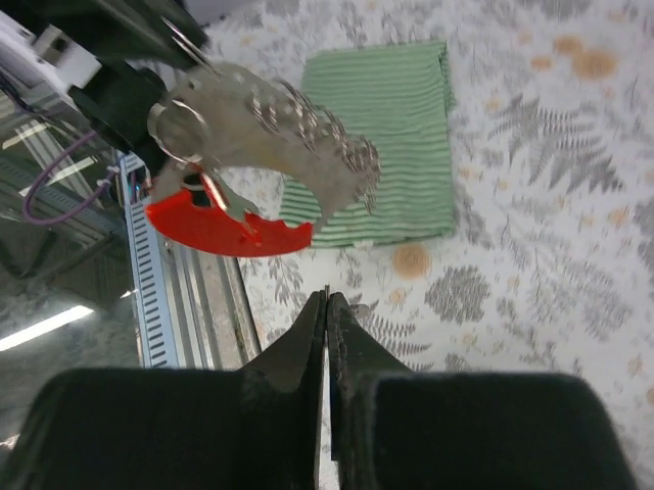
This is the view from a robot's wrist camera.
less depth (the surface at 504,247 vs the surface at 111,349):
The surface at 504,247.
less depth (the surface at 89,316 vs the surface at 422,239):
The surface at 422,239.
Distance (the surface at 382,229, the surface at 422,239):
4.3 cm.
point-to-point distance the surface at 504,247–the surface at 392,241:
11.2 cm.
camera range to the surface at 382,229:
42.5 cm.
camera range to the surface at 122,131:
42.3 cm.
